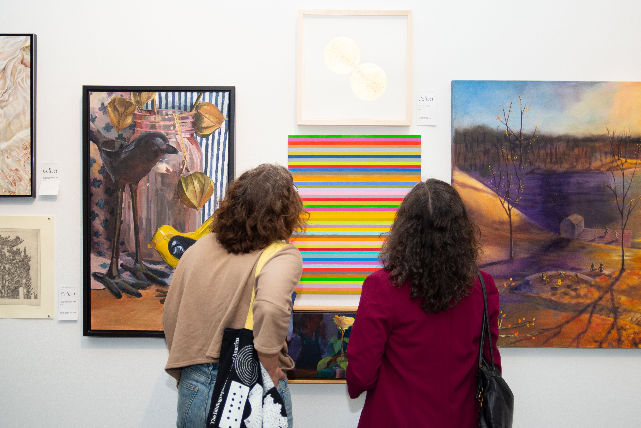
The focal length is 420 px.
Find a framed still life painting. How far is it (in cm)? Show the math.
Location: (148, 195)
Endpoints: (111, 336), (175, 88)
Span in the image = √((175 - 111)² + (336 - 88)²) = 256 px
Real span ≈ 105.8 cm
Depth = focal length · real span / span in the image = 420 · 105.8 / 256 = 173.6 cm
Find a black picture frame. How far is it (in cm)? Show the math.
Location: (88, 191)
Endpoints: (84, 335), (168, 87)
Span in the image = √((168 - 84)² + (335 - 87)²) = 262 px
Real span ≈ 108.3 cm
Depth = focal length · real span / span in the image = 420 · 108.3 / 262 = 173.6 cm
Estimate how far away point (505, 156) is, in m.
1.75
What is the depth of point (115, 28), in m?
1.77
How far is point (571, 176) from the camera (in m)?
1.75
